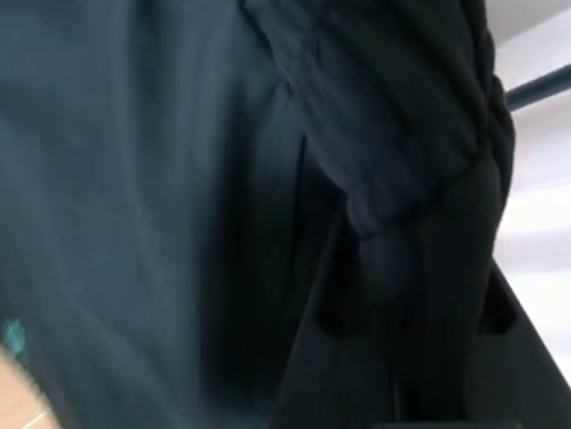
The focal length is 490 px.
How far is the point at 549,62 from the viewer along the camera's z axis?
60.4 cm

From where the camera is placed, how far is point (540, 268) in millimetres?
826

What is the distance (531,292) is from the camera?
85.9 cm

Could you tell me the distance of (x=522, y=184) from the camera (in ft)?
2.485

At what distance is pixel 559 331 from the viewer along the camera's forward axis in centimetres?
86.8

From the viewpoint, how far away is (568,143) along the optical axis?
2.214 feet

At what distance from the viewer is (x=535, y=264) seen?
82.8cm

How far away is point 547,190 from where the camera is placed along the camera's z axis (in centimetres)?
72.8
